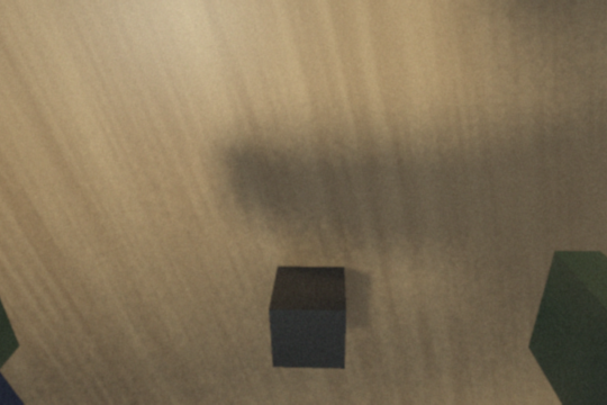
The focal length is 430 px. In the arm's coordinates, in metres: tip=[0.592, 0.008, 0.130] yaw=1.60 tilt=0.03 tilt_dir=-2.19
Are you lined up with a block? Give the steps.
Block: pixel (308, 317)
Where the gripper would land: (298, 157)
Error right in the image: about 0.005 m
Error up in the image: about -0.051 m
Image right, in the arm's axes = (cos(yaw), sin(yaw)) = (cos(1.60), sin(1.60)) = (-0.029, 1.000)
Image up, in the arm's axes = (-sin(yaw), cos(yaw)) = (-1.000, -0.029)
Move = error right * image right + error up * image up = 0.005 * (-0.029, 1.000) + (-0.051) * (-1.000, -0.029) = (0.051, 0.006) m
New position = tip + move = (0.592, 0.008) + (0.051, 0.006) = (0.643, 0.014) m
Length of the move = sqrt(0.051^2 + 0.006^2) = 0.051 m
Lined up (within 0.02 m)? 0.051 >= 0.02, so no
